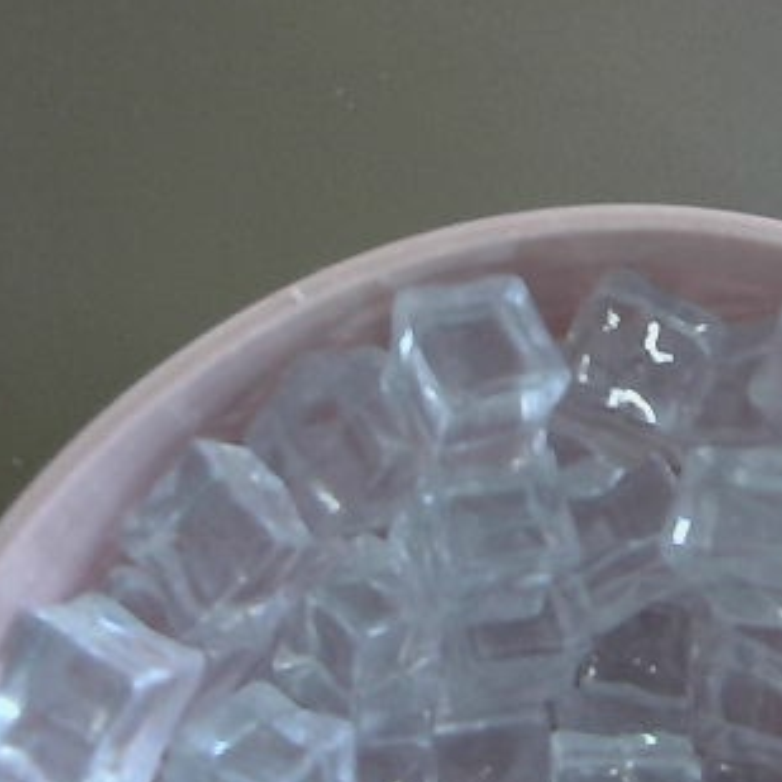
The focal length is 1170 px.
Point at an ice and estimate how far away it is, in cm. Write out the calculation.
Position in the image: (69, 737)
Endpoints: (1, 678), (160, 751)
Size in the image = √((160 - 1)² + (751 - 678)²) = 175 px
True size ≈ 2.4 cm
Distance from the camera = focal length × true size / size in the image = 1170 × 2.4 / 175 = 16.0 cm
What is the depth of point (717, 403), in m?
0.182
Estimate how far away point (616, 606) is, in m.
0.191
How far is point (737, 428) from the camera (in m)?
0.182
